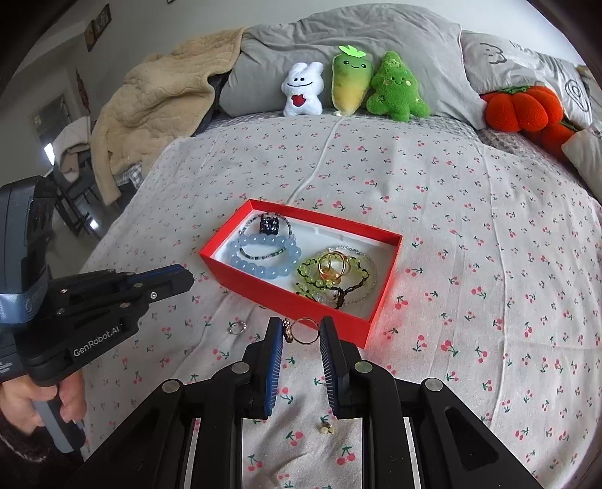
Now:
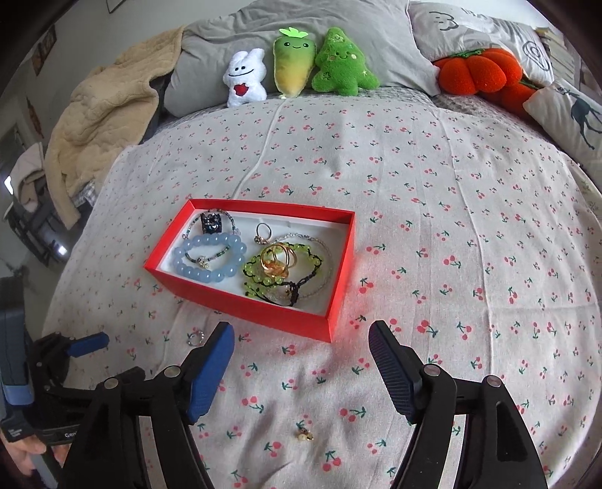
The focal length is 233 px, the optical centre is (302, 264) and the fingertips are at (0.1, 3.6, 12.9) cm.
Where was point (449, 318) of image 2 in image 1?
[469, 342]
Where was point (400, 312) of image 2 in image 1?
[428, 330]
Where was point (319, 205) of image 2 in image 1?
[369, 224]
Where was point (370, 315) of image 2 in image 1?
[401, 329]
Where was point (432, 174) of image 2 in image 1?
[470, 209]
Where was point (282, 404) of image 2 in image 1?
[311, 398]
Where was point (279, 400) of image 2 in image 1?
[309, 393]
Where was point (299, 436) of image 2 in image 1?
[321, 429]
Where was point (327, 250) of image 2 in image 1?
[374, 266]
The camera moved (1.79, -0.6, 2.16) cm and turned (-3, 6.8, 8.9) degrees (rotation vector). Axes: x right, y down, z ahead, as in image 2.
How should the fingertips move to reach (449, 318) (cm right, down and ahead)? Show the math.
Match in image 1: (469, 342)
Lens distortion: too large to triangulate
Estimated depth ≈ 15.9 cm
Right of the camera ≈ 12.0 cm
Down from the camera ≈ 4.5 cm
From the fingertips = (right, down, depth) − fingertips = (12.0, 4.5, 15.9) − (0.1, 3.6, 12.9) = (11.9, 0.9, 3.0) cm
Would closing now pinch that exact spot? no
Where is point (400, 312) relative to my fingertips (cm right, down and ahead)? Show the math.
Match in image 1: (428, 330)
Lens distortion: too large to triangulate
Estimated depth ≈ 17.3 cm
Right of the camera ≈ 7.9 cm
Down from the camera ≈ 3.9 cm
From the fingertips = (right, down, depth) − fingertips = (7.9, 3.9, 17.3) − (0.1, 3.6, 12.9) = (7.8, 0.3, 4.4) cm
Would closing now pinch that exact spot? no
